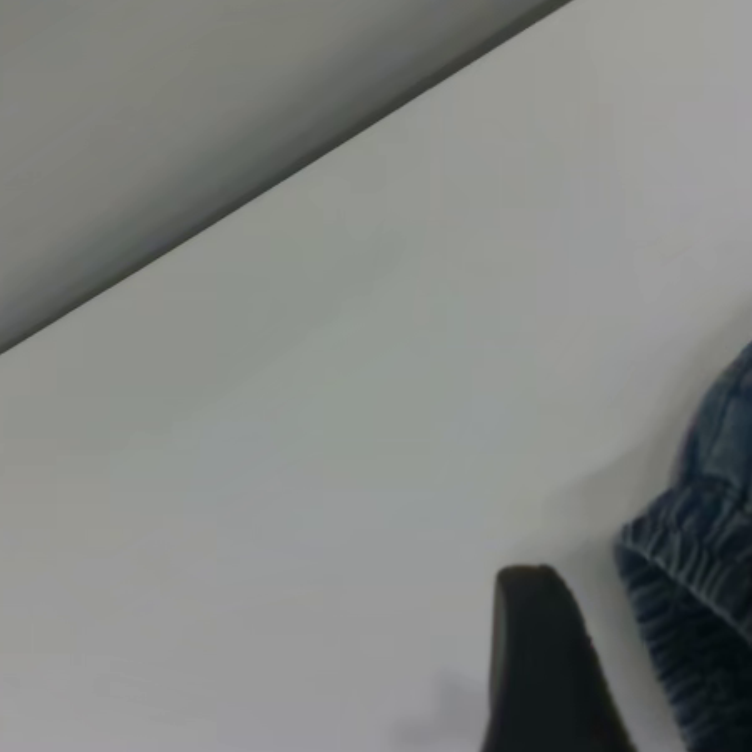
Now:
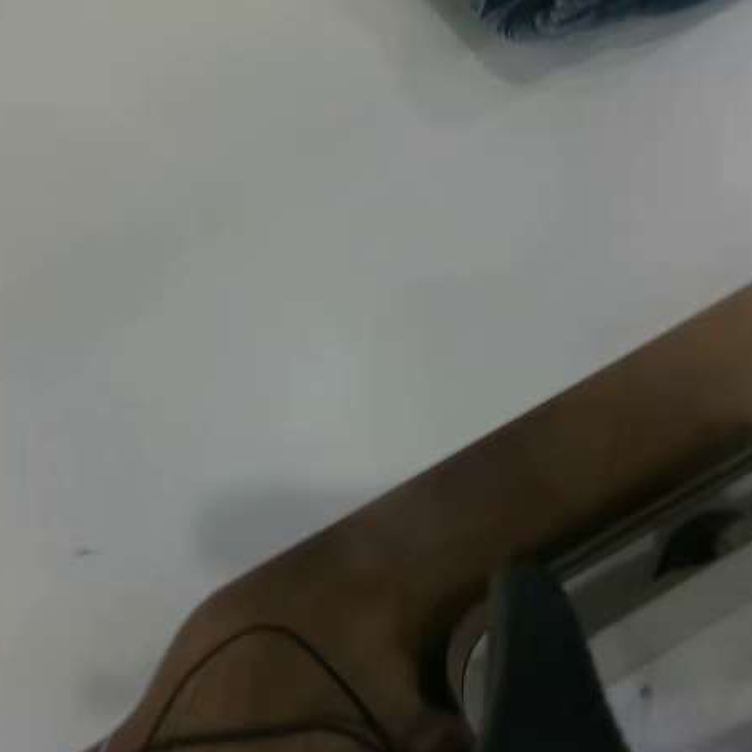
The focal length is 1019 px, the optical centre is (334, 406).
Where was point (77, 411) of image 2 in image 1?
out of view
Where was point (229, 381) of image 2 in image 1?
out of view
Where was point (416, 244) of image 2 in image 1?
out of view
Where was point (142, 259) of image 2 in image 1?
out of view
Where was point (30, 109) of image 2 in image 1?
out of view
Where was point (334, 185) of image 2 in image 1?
out of view
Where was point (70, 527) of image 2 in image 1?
out of view
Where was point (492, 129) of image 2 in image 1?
out of view
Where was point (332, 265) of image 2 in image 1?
out of view
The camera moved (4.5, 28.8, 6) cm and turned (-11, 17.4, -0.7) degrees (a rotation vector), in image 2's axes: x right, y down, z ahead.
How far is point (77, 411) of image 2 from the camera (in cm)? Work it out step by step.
Match in image 1: out of view, so can't triangulate
Depth by eye ≈ 34.8 cm
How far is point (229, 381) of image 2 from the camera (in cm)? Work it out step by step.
Match in image 1: out of view, so can't triangulate
Depth by eye ≈ 35.4 cm
